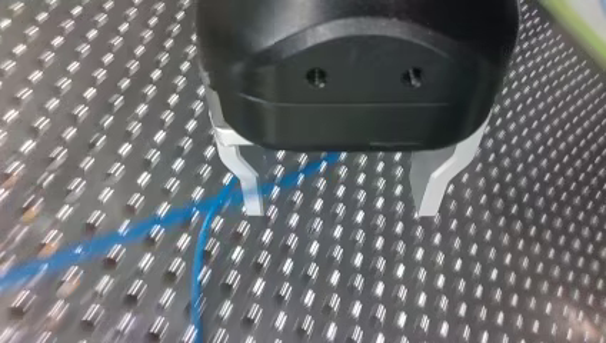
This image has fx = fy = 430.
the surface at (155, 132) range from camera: 0.248 meters
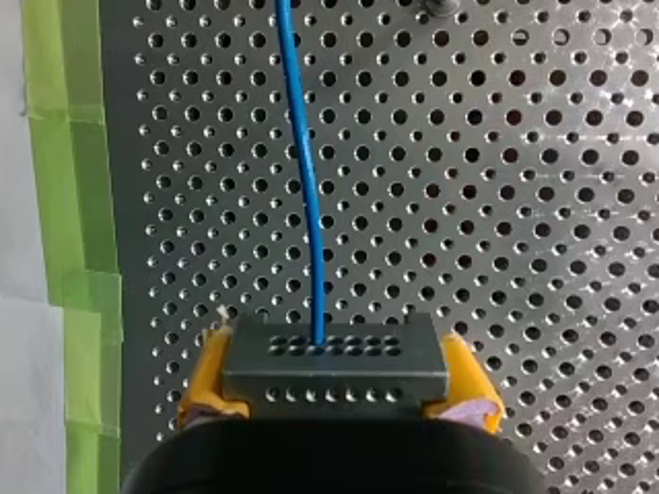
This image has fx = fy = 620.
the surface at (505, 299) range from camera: 0.357 meters
